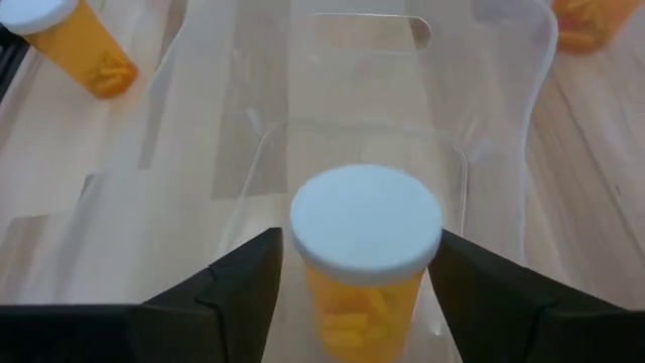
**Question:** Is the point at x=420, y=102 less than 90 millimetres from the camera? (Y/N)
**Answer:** N

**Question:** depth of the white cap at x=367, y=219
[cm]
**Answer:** 9.2 centimetres

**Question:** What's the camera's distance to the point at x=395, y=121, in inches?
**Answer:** 7.7 inches

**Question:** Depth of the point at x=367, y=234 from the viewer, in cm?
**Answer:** 8.9 centimetres

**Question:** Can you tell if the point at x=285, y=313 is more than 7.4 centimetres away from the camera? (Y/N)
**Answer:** Y

